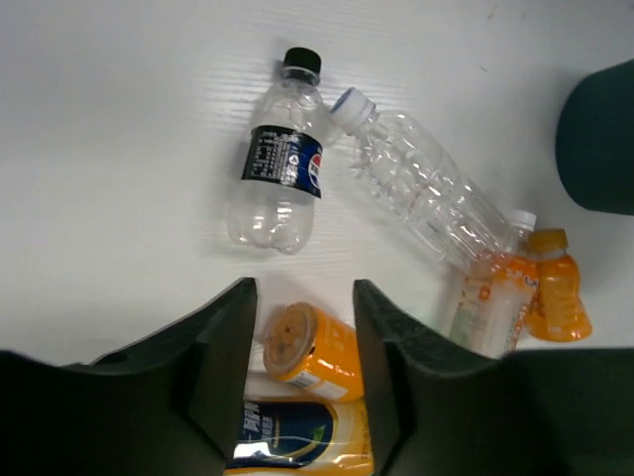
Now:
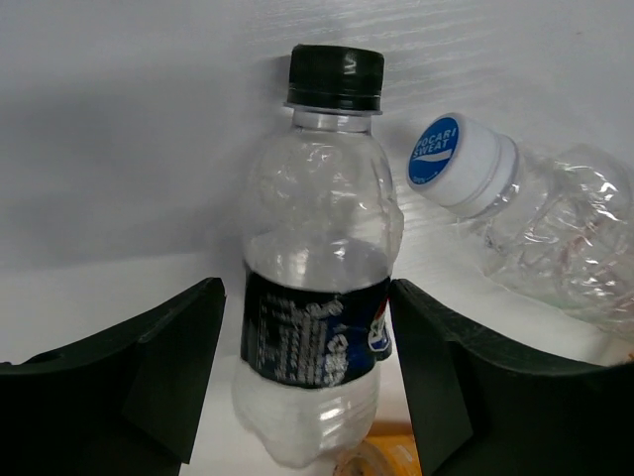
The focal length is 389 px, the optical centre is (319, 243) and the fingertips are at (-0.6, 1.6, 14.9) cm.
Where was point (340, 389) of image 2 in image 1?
[292, 190]
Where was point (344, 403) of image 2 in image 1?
[291, 206]
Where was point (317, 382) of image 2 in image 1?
[281, 179]
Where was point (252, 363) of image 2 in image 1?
[247, 176]
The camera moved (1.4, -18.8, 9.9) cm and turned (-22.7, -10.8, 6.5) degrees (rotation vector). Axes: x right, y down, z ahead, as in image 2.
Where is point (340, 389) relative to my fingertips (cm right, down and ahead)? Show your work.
In image 1: (292, 190)
Lens distortion: small
With the camera's turn undone = (292, 190) rotated by (22.7, 10.8, -6.5) degrees = (351, 13)
Parallax in y = 13 - 389 = -376 px
Pixels from centre = 13 - 243 = -230 px
Depth = (focal length × move down - pixels from centre × move ahead) / parallax = (389 × (-18.8) - (-230) × 9.9) / (-376) = (-7313.2 - (-2277)) / (-376) = -5036.2 / (-376) = 13.4 cm
Right of the camera = (x - centre x) × depth / focal length = (340 - 319) × 13.4 / 389 = 0.7 cm
Down from the camera = (y - centre y) × depth / focal length = (389 - 243) × 13.4 / 389 = 5.0 cm
Offset = (right, down, depth) - fingertips = (0.7, 5.0, 13.4) - (-0.6, 1.6, 14.9) = (1.3, 3.4, -1.5) cm
Between the fingers? maybe
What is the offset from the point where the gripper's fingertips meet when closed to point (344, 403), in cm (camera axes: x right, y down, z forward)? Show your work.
In image 1: (291, 206)
Lens distortion: small
With the camera's turn undone = (291, 206) rotated by (22.7, 10.8, -6.5) degrees = (352, 34)
Parallax in y = 34 - 403 = -369 px
Pixels from centre = 34 - 243 = -209 px
Depth = (focal length × move down - pixels from centre × move ahead) / parallax = (389 × (-18.8) - (-209) × 9.9) / (-369) = (-7313.2 - (-2069.1)) / (-369) = -5244.1 / (-369) = 14.2 cm
Right of the camera = (x - centre x) × depth / focal length = (344 - 319) × 14.2 / 389 = 0.9 cm
Down from the camera = (y - centre y) × depth / focal length = (403 - 243) × 14.2 / 389 = 5.8 cm
Offset = (right, down, depth) - fingertips = (0.9, 5.8, 14.2) - (-0.6, 1.6, 14.9) = (1.5, 4.2, -0.7) cm
Between the fingers? no
